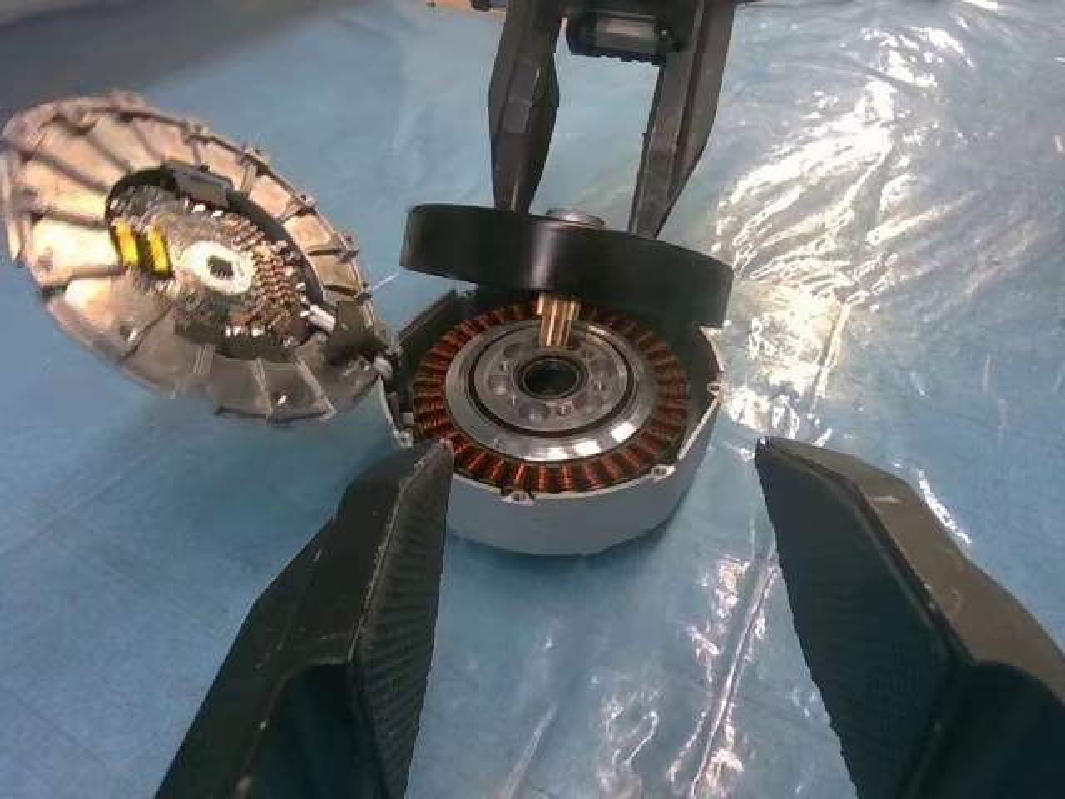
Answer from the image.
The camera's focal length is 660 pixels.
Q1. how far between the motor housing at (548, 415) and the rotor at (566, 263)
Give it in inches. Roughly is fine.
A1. 2 in

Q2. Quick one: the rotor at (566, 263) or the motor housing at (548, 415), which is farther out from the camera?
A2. the motor housing

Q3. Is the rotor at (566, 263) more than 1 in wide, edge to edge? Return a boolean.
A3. false

